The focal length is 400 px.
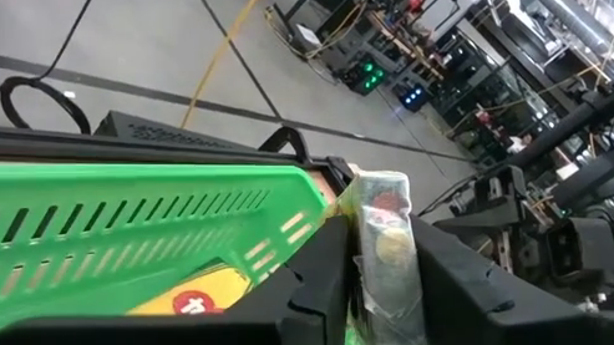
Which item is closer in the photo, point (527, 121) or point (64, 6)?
point (64, 6)

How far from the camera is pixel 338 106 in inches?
158.21

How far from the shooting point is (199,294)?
0.155m

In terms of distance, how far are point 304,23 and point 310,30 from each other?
0.424 ft

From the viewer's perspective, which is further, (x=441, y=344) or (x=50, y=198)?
(x=50, y=198)

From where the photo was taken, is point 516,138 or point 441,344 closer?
point 441,344

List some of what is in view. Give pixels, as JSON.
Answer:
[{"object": "small clear-wrapped packet", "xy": [381, 255]}]

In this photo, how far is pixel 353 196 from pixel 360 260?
17 mm

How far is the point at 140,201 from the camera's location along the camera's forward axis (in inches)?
5.44

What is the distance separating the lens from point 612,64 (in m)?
4.050

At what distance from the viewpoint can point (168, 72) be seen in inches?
90.62

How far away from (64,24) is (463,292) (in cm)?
229.9

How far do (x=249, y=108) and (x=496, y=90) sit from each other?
3.830 metres

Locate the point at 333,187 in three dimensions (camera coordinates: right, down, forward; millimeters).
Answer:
(48, 26, 719)

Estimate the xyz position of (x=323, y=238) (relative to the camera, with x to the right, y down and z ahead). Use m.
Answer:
(0.004, 0.014, 0.088)

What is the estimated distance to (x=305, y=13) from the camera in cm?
480.9

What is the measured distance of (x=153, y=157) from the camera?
17.36 inches

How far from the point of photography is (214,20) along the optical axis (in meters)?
3.243
